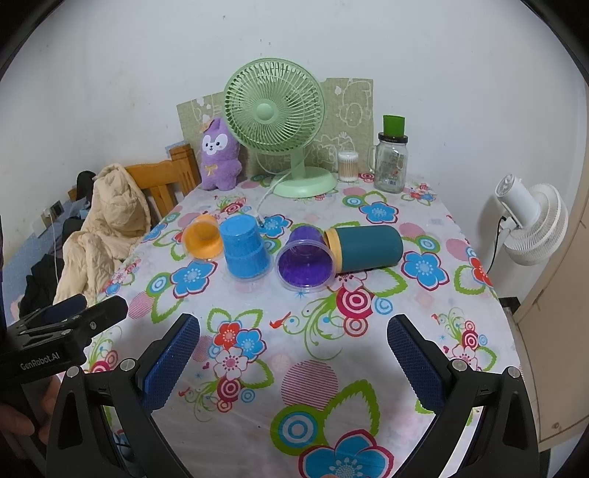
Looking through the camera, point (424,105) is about 45.7 cm away.
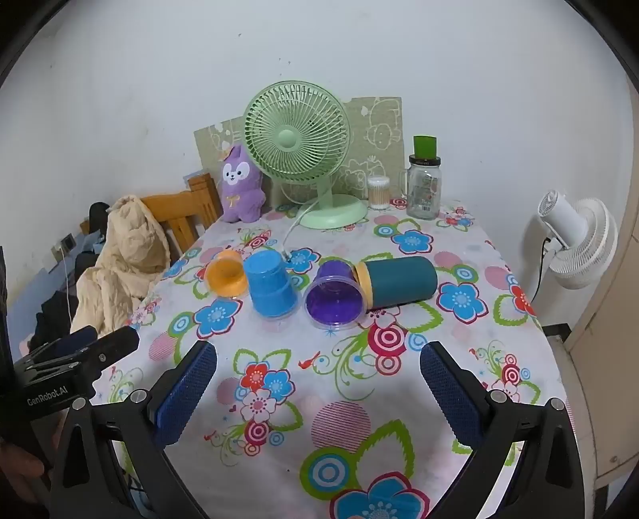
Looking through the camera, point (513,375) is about 20.2 cm away.
